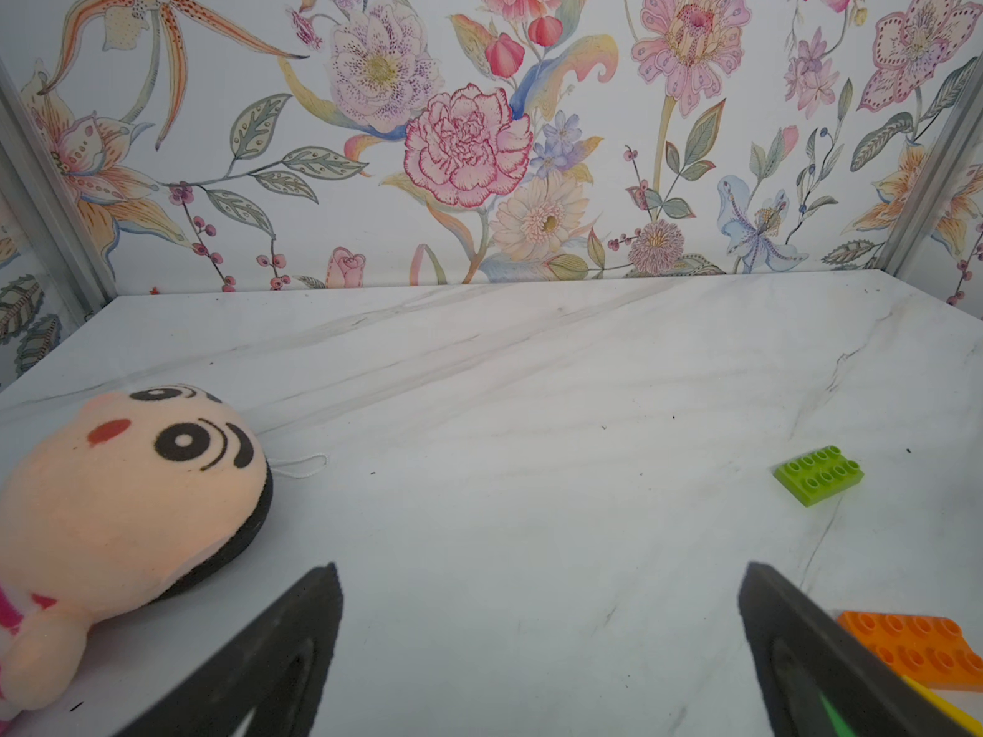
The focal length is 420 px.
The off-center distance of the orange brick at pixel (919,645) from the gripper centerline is 0.205 meters right.
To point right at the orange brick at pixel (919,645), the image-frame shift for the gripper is down.
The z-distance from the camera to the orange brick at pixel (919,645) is 0.228 meters.
